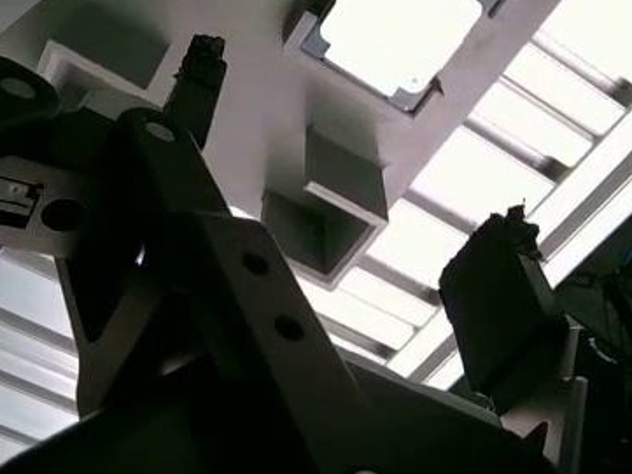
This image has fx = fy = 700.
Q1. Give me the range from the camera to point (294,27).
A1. 23.6cm.

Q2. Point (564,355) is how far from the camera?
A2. 11.8cm.

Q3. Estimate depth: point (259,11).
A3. 24.1cm.

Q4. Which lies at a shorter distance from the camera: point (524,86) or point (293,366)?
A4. Point (293,366).

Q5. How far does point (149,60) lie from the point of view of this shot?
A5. 23.3cm.

